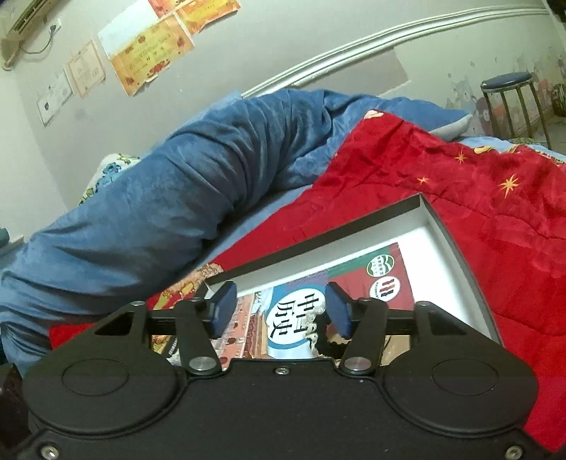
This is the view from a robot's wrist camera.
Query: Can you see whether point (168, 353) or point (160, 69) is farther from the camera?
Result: point (160, 69)
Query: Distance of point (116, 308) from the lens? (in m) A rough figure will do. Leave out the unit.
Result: 0.51
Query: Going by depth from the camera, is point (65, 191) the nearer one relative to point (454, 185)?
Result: No
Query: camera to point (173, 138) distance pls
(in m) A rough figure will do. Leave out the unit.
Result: 0.57
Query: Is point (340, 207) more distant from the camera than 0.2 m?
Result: Yes
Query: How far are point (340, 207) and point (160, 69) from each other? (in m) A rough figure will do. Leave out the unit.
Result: 1.03
